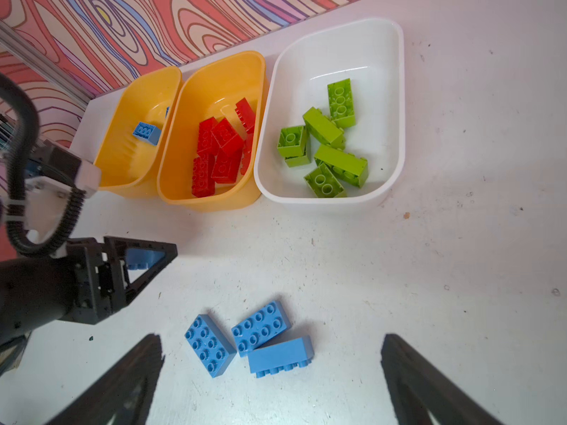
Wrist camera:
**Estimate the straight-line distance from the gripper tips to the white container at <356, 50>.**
From the fingertips, the distance to the white container at <356, 50> comes to 0.384 metres.

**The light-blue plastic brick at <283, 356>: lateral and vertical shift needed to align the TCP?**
For the TCP to aim directly at the light-blue plastic brick at <283, 356>, the required in-plane correction is 0.016 metres right and 0.144 metres down.

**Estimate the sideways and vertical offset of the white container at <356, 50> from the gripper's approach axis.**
In the gripper's frame, pointing the fingers straight at the white container at <356, 50> calls for a shift of 0.130 metres right and 0.126 metres up.

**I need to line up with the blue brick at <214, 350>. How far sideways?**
Relative to the jaws, the side-to-side position of the blue brick at <214, 350> is 0.062 metres left.

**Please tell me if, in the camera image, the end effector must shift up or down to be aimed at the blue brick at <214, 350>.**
To aim directly at the blue brick at <214, 350>, the end effector must shift, in its own camera frame, down.

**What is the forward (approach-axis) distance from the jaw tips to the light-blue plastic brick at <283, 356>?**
Along the tool axis, the light-blue plastic brick at <283, 356> sits beyond the tool tip by 0.091 metres.

